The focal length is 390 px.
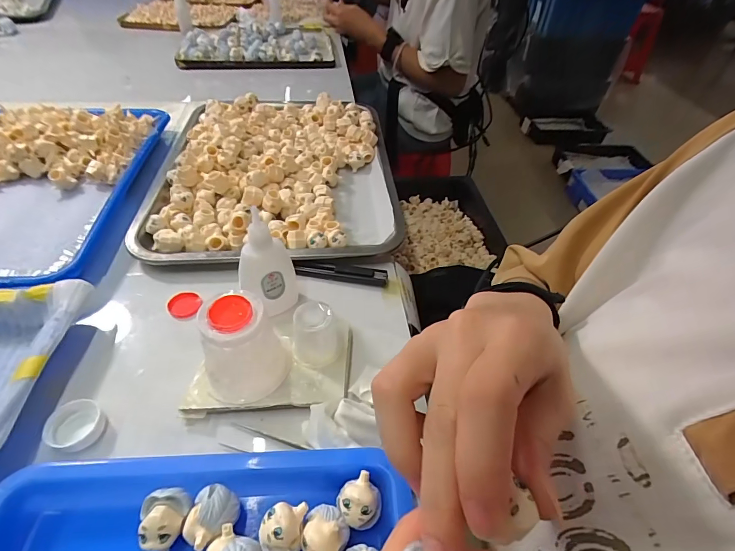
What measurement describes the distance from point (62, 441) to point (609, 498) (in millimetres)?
302

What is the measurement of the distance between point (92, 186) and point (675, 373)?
0.524 meters

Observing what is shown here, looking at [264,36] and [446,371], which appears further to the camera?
[264,36]

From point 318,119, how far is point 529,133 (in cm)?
195.2

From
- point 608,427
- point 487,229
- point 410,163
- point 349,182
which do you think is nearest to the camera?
point 608,427

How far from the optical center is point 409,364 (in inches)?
5.96

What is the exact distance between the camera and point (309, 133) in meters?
0.508

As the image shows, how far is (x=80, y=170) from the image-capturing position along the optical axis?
431 millimetres

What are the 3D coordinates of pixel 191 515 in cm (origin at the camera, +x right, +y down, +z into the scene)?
(-9.1, 12.5, 20.0)

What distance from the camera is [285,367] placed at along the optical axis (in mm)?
270

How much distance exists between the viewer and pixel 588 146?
2.062 meters

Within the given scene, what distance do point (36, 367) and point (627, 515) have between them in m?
0.337

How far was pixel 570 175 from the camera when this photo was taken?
5.795 feet

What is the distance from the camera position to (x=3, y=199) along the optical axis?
403 millimetres

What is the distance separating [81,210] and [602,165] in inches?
86.17

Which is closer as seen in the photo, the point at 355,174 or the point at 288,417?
the point at 288,417

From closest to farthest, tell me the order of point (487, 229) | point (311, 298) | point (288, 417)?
1. point (288, 417)
2. point (311, 298)
3. point (487, 229)

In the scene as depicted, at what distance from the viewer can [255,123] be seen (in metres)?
0.510

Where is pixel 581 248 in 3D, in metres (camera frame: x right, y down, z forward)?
(0.167, -0.021, 0.300)

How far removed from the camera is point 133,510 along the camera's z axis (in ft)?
0.710

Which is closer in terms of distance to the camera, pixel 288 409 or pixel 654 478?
pixel 654 478

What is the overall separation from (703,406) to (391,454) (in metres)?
0.122

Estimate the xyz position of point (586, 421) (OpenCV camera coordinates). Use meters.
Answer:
(0.107, 0.071, 0.188)
